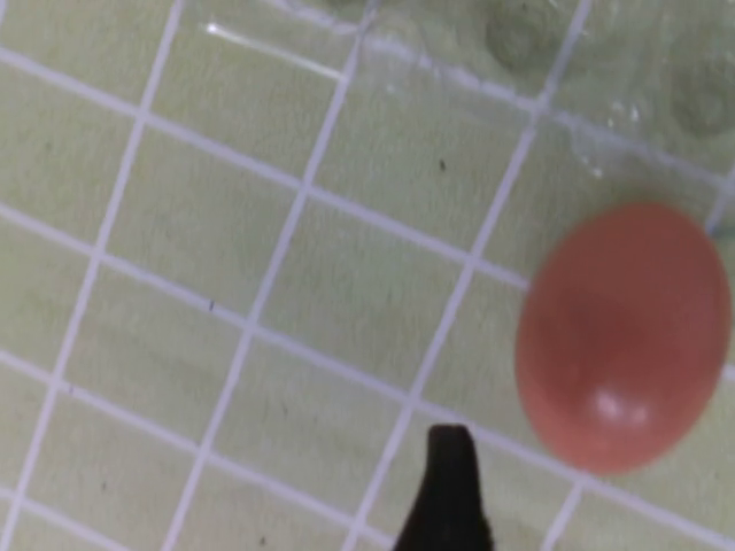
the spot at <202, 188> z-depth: 20.0 centimeters
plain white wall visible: No
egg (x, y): <620, 339>
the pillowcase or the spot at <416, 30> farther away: Not in view
